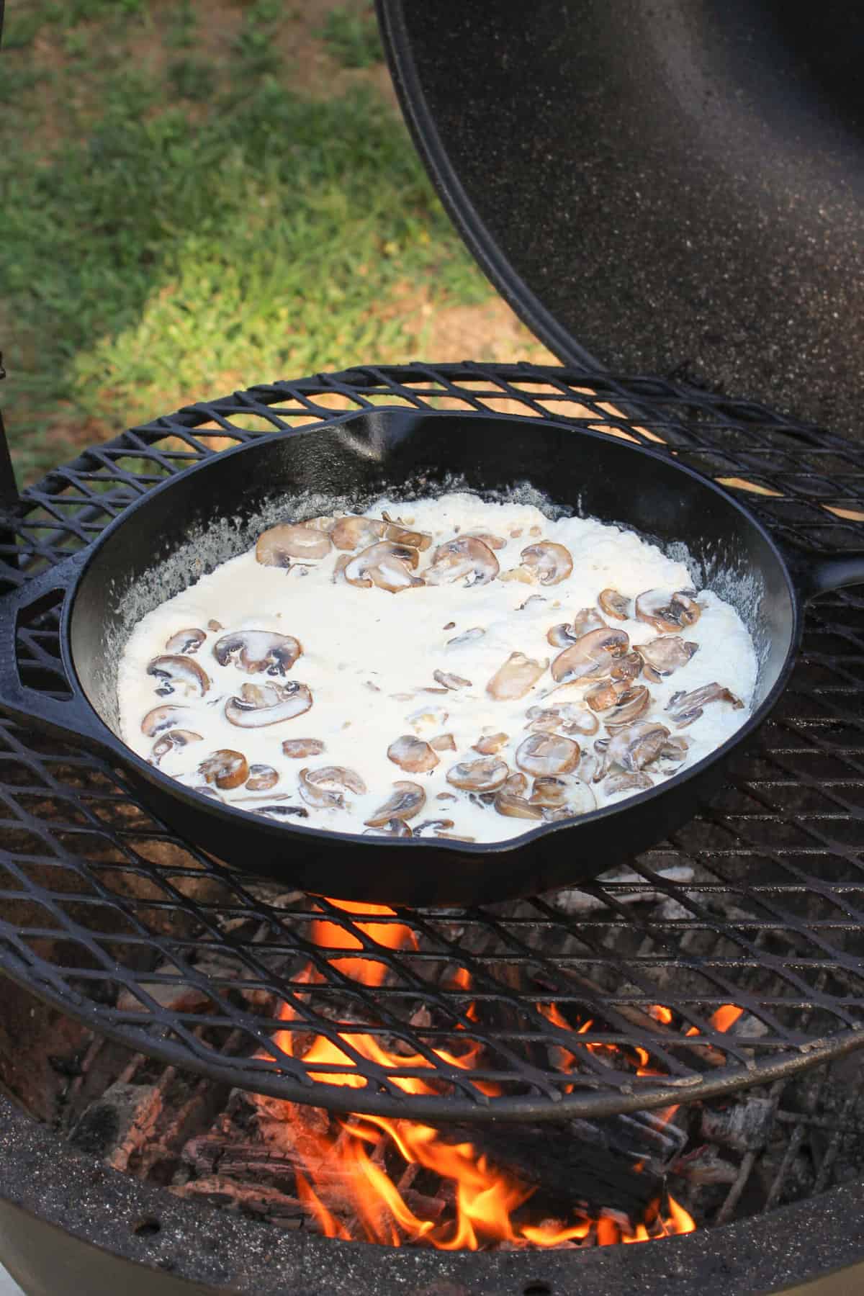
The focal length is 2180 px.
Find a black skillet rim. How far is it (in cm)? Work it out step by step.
Location: (381, 840)
Opposite edges: (64, 665), (795, 646)
Size in the image = sqrt((795 - 64)^2 + (665 - 646)^2) = 731 px
Real size: about 29.1 cm
Depth = focal length * real size / size in the image = 2180 * 29.1 / 731 = 86.8 cm
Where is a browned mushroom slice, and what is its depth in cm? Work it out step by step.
Location: (258, 651)
Opposite edges: (212, 648), (301, 654)
Size in the image = sqrt((301 - 212)^2 + (654 - 648)^2) = 89 px
Real size: about 4.2 cm
Depth = focal length * real size / size in the image = 2180 * 4.2 / 89 = 102.9 cm
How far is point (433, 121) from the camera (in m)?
1.302
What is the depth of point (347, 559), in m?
1.097
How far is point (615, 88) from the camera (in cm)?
134.7
